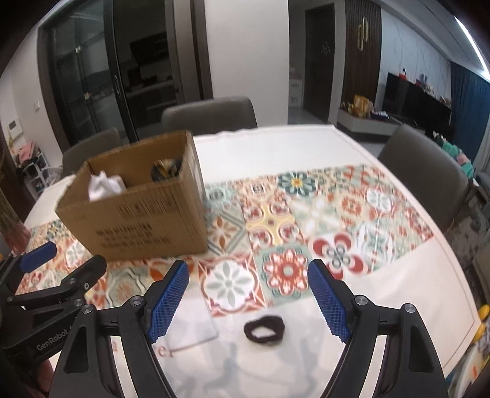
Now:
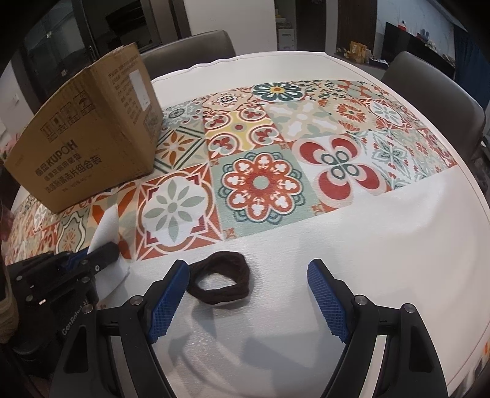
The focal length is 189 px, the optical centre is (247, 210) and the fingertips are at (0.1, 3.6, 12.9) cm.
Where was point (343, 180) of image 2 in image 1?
[339, 269]
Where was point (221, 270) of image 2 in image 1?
[266, 325]
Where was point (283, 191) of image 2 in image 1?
[301, 277]
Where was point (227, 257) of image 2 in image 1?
[270, 318]
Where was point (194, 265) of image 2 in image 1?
[250, 323]
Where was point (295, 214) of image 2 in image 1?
[308, 292]
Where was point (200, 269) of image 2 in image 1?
[253, 324]
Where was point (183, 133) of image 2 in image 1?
[227, 220]
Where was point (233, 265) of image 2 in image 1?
[274, 323]
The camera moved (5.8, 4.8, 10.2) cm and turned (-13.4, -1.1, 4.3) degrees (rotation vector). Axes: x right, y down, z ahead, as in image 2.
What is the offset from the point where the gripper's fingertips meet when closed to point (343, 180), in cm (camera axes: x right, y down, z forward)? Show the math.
Same point in image 1: (339, 269)
Lens distortion: too large to triangulate
Depth by eye ~ 17.2 cm
Right of the camera ~ 9.7 cm
Down from the camera ~ -3.0 cm
Offset = (right, down, depth) - fingertips = (9.7, -3.0, 17.2) - (0.1, 3.6, 12.9) = (9.6, -6.6, 4.3) cm
Is that point where the fingertips would close? no
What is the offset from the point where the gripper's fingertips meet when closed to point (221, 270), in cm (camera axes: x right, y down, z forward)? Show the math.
Same point in image 1: (266, 325)
Lens distortion: too large to triangulate
Depth by eye ~ 13.9 cm
Right of the camera = (x - centre x) * depth / focal length = (221 - 247) * 13.9 / 189 = -1.9 cm
Down from the camera = (y - centre y) * depth / focal length = (270 - 210) * 13.9 / 189 = 4.4 cm
Offset = (right, down, depth) - fingertips = (-1.9, 4.4, 13.9) - (0.1, 3.6, 12.9) = (-2.0, 0.8, 1.0) cm
Is that point where the fingertips would close? maybe
